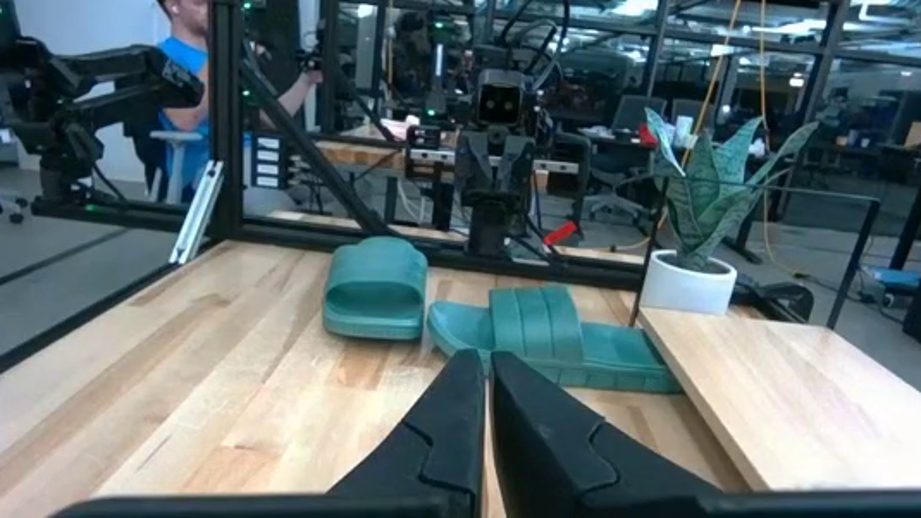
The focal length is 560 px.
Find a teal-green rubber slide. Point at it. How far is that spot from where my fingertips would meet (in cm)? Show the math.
Where the fingertips would meet: at (499, 370), depth: about 10.9 cm
Teal-green rubber slide: at (381, 269), depth: about 56.2 cm
Forward = object depth - fingertip depth = 56.2 - 10.9 = 45.3 cm
Right of the fingertips: about -7.4 cm
Down from the fingertips: about -2.4 cm
Total distance = sqrt(forward^2 + right^2 + down^2) = sqrt(45.3^2 + (-7.4)^2 + (-2.4)^2) = 46.0 cm
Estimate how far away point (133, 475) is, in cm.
32.9
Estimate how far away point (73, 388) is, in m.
0.404
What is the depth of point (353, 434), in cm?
39.4
